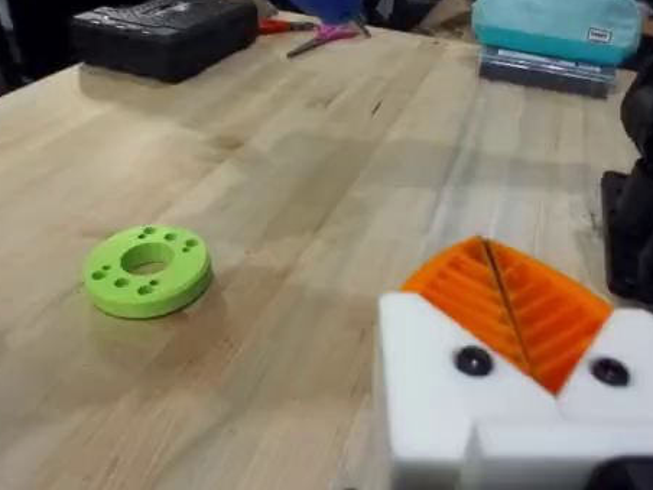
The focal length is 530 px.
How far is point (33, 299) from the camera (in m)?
0.380
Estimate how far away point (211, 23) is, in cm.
73.9
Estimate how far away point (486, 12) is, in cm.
78.4
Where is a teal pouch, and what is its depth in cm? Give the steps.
Location: (567, 19)
Opposite edges: (475, 3), (641, 31)
Span in pixels = √((641 - 475)² + (31 - 3)²) = 168 px
Real span ≈ 23.2 cm
Depth = focal length × real span / span in pixels = 530 × 23.2 / 168 = 73.2 cm
